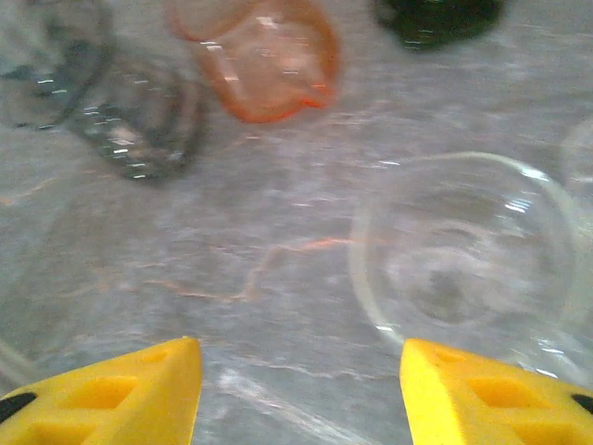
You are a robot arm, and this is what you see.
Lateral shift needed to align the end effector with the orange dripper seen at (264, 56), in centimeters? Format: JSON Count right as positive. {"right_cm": -3.0}
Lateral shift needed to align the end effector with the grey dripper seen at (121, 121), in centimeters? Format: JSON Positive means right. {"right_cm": -11.5}
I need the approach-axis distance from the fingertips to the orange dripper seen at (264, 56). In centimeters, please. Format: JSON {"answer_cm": 25.6}
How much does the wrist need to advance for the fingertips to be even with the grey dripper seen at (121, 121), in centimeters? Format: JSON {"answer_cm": 16.6}
